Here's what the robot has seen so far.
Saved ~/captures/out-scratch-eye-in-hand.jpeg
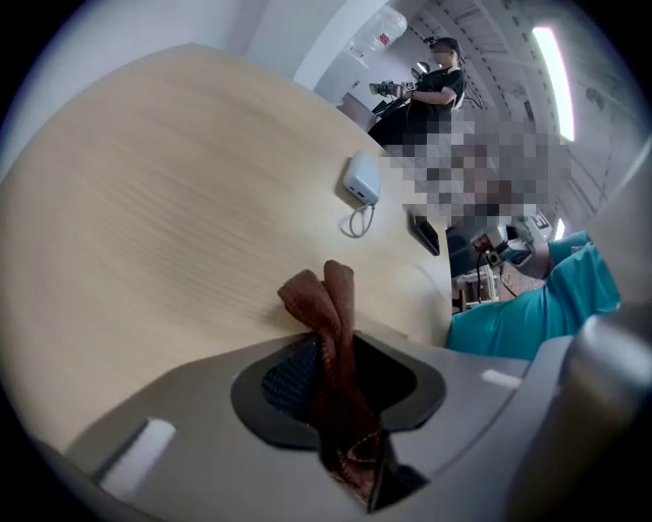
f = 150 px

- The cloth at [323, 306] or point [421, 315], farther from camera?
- Point [421, 315].
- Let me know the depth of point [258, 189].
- 14.7 cm.
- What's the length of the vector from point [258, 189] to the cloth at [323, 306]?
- 13.6 cm.
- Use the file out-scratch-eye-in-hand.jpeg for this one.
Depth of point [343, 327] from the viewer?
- 10.1 cm.
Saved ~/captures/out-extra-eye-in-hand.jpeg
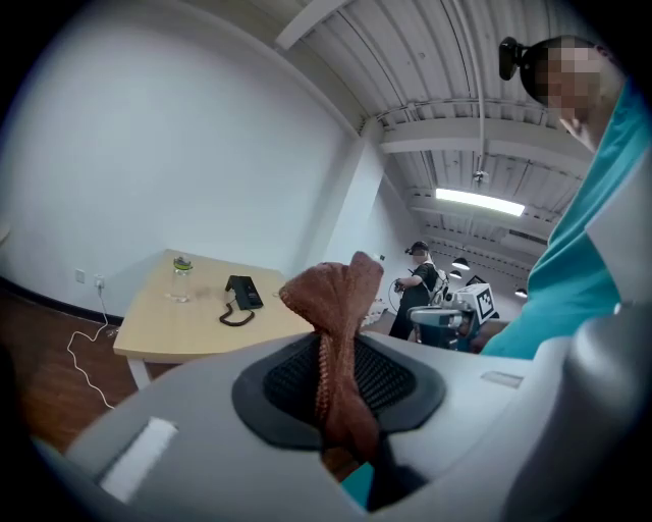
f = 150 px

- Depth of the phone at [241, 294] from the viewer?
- 64.5 cm.
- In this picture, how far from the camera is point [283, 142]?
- 113.4 cm.
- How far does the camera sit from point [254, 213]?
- 119.9 cm.
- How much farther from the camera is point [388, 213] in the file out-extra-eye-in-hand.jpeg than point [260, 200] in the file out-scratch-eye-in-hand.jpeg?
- 257.2 cm.
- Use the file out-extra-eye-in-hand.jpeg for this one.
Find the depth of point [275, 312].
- 71.4 cm.
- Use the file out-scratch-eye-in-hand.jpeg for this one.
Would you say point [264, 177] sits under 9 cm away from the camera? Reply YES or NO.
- NO.
